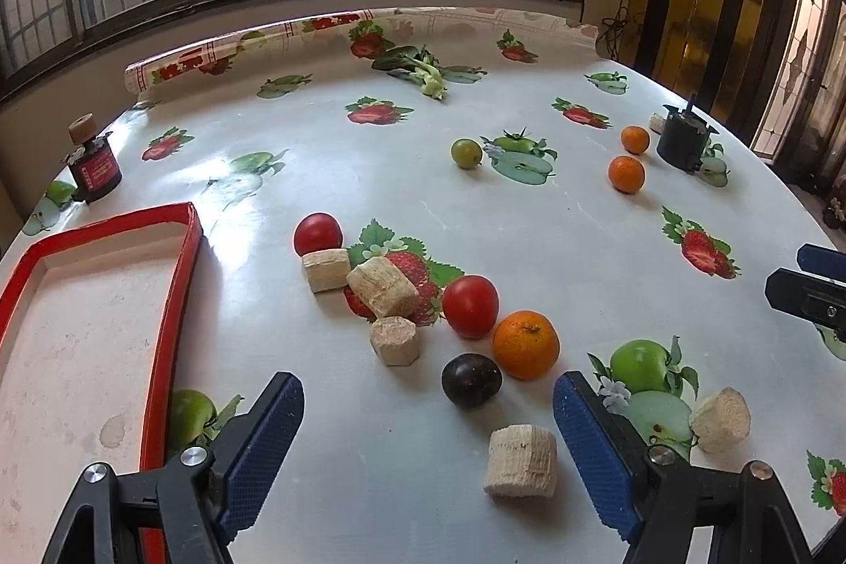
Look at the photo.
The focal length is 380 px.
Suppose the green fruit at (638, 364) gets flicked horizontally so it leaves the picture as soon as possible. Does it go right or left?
Right.
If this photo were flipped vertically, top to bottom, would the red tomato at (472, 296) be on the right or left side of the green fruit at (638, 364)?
Left.
